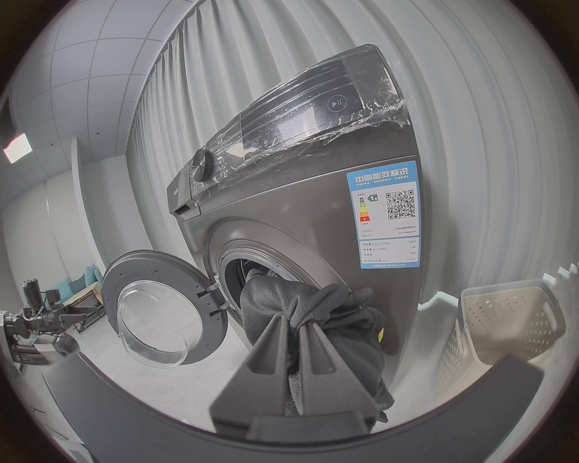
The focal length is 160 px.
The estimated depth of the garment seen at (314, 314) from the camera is 7.8 cm.
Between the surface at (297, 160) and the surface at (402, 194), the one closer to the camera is the surface at (402, 194).
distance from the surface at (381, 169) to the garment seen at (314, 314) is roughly 13.4 cm
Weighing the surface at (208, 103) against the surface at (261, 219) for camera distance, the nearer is the surface at (261, 219).
